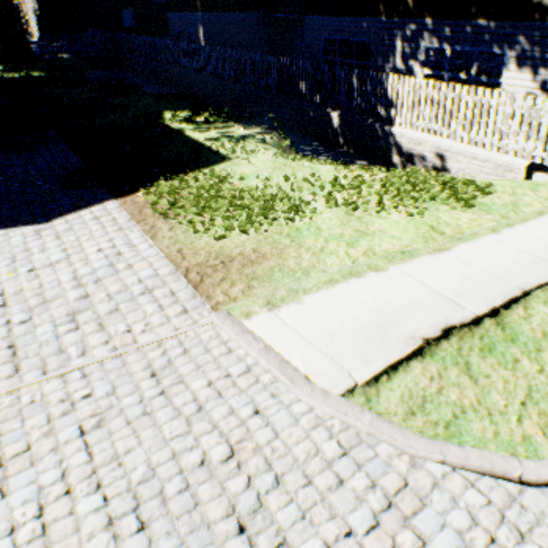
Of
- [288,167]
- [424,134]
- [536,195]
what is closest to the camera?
[536,195]

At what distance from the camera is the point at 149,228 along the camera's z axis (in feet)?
24.2

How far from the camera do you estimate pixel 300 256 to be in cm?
649

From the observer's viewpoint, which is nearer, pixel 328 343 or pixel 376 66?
pixel 328 343

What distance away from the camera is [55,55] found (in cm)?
2994

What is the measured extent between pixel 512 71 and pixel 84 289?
1136cm

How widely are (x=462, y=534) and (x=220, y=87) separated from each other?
1975 cm

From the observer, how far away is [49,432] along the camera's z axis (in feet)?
13.1

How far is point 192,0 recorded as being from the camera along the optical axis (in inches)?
1027

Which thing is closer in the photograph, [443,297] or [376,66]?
[443,297]

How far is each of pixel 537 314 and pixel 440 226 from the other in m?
2.40

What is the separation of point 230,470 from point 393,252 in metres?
3.76

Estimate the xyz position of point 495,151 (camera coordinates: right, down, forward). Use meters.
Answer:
(4.65, -2.60, 10.27)

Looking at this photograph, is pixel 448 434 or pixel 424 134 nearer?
pixel 448 434

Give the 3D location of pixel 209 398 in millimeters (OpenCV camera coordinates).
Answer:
(-526, 990, 4263)

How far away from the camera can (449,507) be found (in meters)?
3.38

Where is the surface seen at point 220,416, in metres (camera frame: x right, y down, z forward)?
(-0.41, 1.09, 4.07)

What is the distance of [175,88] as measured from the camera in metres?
24.7

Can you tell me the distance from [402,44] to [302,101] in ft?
11.5

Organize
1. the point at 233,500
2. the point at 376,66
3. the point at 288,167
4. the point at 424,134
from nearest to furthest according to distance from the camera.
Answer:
the point at 233,500
the point at 288,167
the point at 424,134
the point at 376,66

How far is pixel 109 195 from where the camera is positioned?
8.55 metres

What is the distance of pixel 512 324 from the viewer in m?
4.97

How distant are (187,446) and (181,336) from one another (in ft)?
4.65
